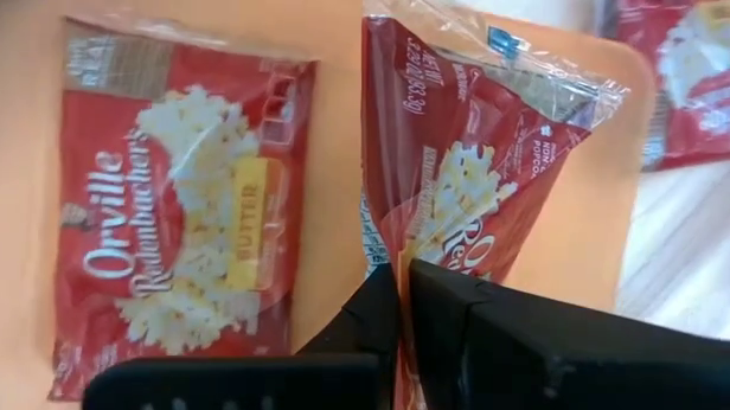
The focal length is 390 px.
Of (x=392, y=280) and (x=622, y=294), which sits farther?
(x=622, y=294)

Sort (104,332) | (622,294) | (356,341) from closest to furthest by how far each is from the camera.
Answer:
(356,341), (104,332), (622,294)

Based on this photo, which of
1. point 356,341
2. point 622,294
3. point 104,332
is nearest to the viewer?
point 356,341

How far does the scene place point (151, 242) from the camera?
0.186 meters

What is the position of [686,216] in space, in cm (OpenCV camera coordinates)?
(22.1, 0.8, 26.2)

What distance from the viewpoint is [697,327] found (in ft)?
0.851

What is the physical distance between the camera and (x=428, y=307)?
71mm

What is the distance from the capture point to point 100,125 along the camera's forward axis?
0.185 m

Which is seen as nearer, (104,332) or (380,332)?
(380,332)

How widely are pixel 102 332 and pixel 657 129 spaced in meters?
0.329

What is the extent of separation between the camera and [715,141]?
0.245 meters

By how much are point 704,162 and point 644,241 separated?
0.199 feet

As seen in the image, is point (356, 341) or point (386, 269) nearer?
point (356, 341)

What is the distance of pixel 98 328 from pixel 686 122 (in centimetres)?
35.2

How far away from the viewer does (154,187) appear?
0.613ft

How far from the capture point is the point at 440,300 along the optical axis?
2.92 inches

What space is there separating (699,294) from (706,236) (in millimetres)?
40

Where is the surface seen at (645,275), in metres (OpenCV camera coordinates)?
(0.188, 0.047, 0.254)

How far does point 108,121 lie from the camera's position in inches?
7.29

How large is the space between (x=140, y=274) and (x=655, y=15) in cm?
34.0

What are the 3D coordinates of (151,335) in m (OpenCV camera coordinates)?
(-0.105, 0.064, 0.184)

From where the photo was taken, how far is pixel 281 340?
0.203 metres
